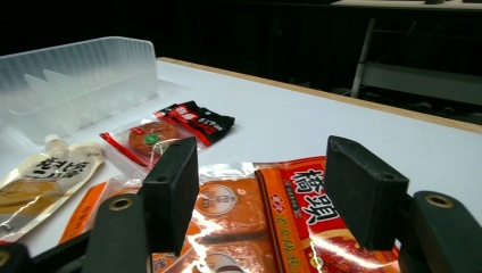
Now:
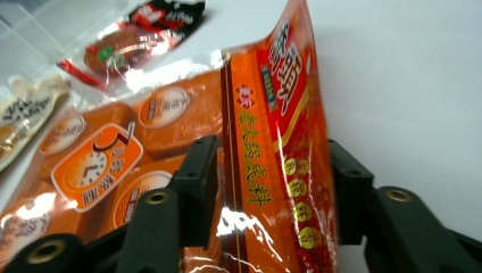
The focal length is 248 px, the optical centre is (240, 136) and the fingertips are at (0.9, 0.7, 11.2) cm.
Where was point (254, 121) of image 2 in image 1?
[286, 222]
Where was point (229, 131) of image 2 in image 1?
[270, 228]
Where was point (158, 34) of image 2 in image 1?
[194, 133]
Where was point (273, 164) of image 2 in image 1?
[303, 257]
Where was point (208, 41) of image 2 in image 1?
[236, 149]
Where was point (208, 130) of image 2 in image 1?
[255, 224]
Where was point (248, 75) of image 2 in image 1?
[277, 187]
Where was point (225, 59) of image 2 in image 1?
[259, 172]
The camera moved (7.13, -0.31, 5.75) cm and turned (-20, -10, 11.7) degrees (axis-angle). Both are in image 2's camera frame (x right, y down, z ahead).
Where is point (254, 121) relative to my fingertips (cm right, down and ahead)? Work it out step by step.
Match in image 1: (286, 222)
Lens distortion: small
Without the rotation = (286, 222) rotated by (20, 10, -11.7) degrees = (337, 119)
Shift in x = 337 - 254 = 83 px
Pixels from centre = 337 - 240 = 97 px
Depth = (focal length * move right - pixels from centre * move ahead) / shift = (248 * 7.13 - 97 * 5.75) / 83 = (1768.24 - 557.75) / 83 = 1210.49 / 83 = 14.6 cm
Right of the camera = (x - centre x) * depth / focal length = (254 - 240) * 14.6 / 248 = 0.8 cm
Down from the camera = (y - centre y) * depth / focal length = (121 - 136) * 14.6 / 248 = -0.9 cm
From the fingertips = (right, down, depth) - fingertips = (0.8, -0.9, 14.6) - (0.9, 0.7, 11.2) = (-0.1, -1.6, 3.4) cm
Is that point where the fingertips would close? no
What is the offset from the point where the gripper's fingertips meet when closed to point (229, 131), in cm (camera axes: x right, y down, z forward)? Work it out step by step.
Match in image 1: (270, 228)
Lens distortion: small
Without the rotation = (270, 228) rotated by (20, 10, -11.7) degrees = (322, 128)
Shift in x = 322 - 229 = 93 px
Pixels from centre = 322 - 240 = 82 px
Depth = (focal length * move right - pixels from centre * move ahead) / shift = (248 * 7.13 - 82 * 5.75) / 93 = (1768.24 - 471.5) / 93 = 1296.74 / 93 = 13.9 cm
Right of the camera = (x - centre x) * depth / focal length = (229 - 240) * 13.9 / 248 = -0.6 cm
Down from the camera = (y - centre y) * depth / focal length = (131 - 136) * 13.9 / 248 = -0.3 cm
From the fingertips = (right, down, depth) - fingertips = (-0.6, -0.3, 13.9) - (0.9, 0.7, 11.2) = (-1.5, -1.0, 2.7) cm
Is that point where the fingertips would close? no
